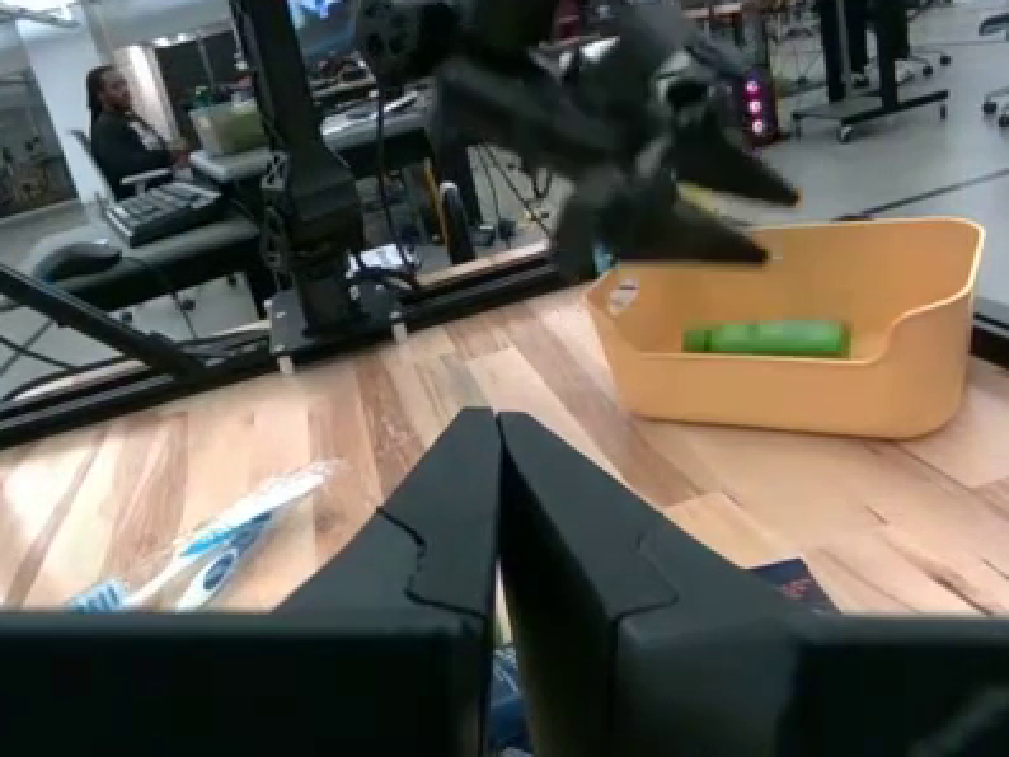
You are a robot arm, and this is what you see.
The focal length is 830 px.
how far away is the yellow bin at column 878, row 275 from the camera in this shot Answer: About 514 millimeters.
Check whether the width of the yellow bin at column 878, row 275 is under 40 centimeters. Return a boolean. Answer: True
